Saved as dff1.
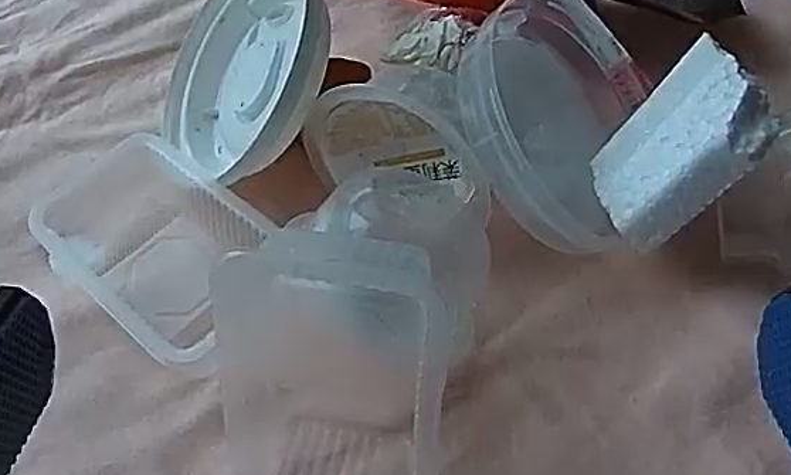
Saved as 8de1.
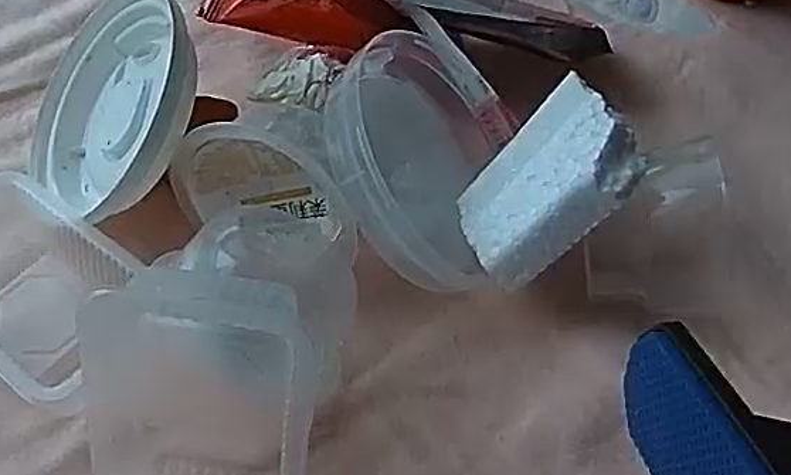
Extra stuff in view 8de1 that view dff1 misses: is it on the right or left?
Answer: Right.
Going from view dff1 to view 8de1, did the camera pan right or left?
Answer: Right.
